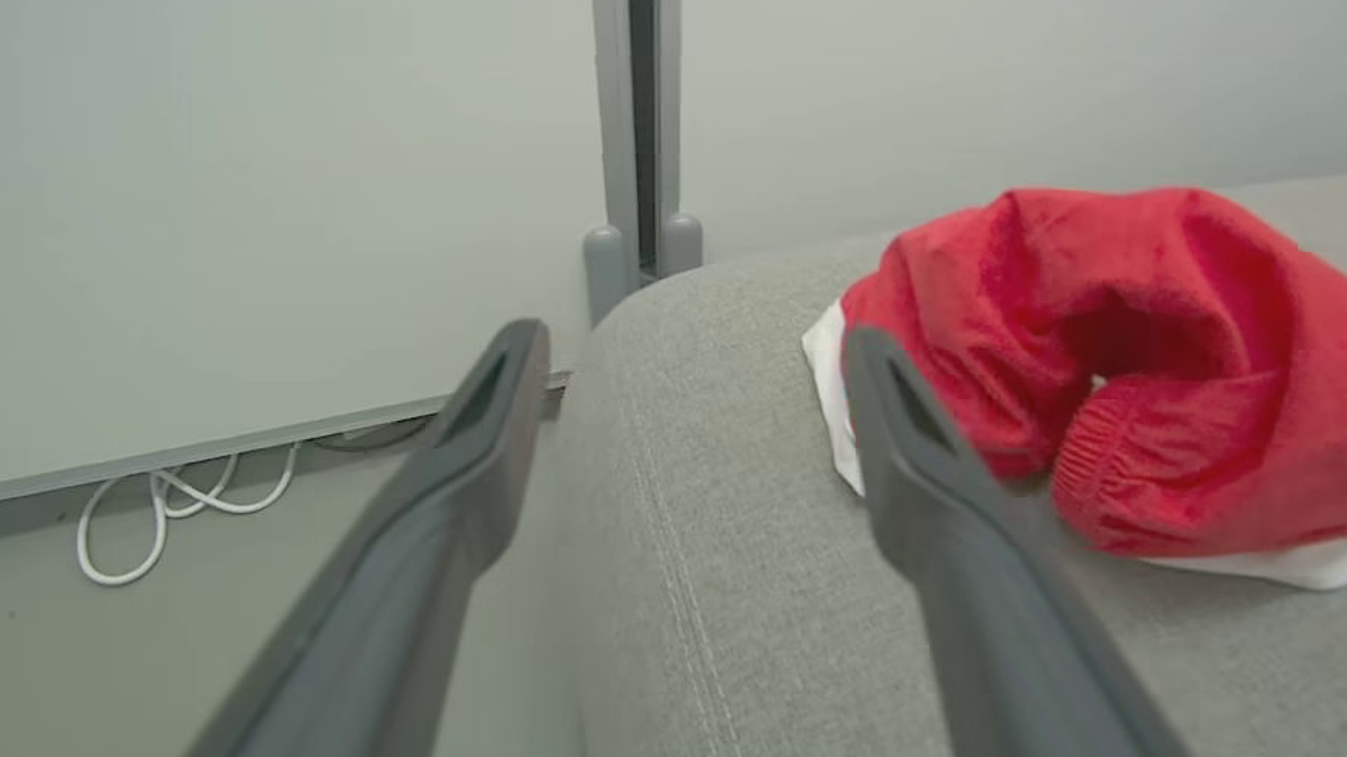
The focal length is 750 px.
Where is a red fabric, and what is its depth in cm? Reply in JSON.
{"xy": [1231, 453], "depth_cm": 18.8}
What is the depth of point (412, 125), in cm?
61.5
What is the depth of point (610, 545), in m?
0.32
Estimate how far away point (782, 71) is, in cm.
69.3
